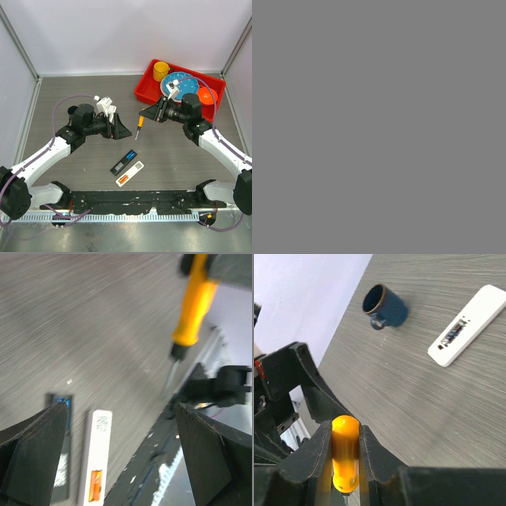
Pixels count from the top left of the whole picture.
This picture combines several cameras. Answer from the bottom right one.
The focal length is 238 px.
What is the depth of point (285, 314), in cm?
70.0
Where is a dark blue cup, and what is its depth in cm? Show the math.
Pixel: (385, 305)
Opposite edges: (367, 294), (399, 325)
Apparent size = sqrt((399 - 367)^2 + (325 - 294)^2) = 45 px
Real size ≈ 9.2 cm
Depth = focal length * real size / apparent size = 238 * 9.2 / 45 = 48.7 cm
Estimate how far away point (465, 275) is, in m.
0.40
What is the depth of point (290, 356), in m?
0.27
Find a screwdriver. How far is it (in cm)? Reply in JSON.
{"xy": [346, 456], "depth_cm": 13.8}
